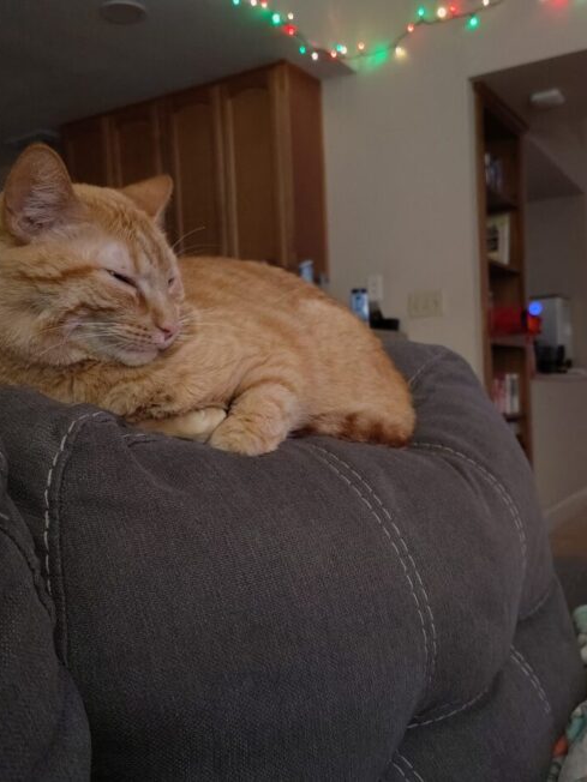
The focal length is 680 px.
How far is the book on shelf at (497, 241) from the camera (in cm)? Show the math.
Opposite edges: (500, 214), (500, 264)
Real span: about 28.1 cm
Span in the image = 264 - 214 = 50 px
Distance from the camera = focal length * real span / span in the image = 680 * 28.1 / 50 = 382.2 cm
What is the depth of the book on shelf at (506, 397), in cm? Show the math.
Opposite edges: (507, 372), (507, 416)
Real span: about 23.9 cm
Span in the image = 416 - 372 = 44 px
Distance from the camera = focal length * real span / span in the image = 680 * 23.9 / 44 = 369.4 cm
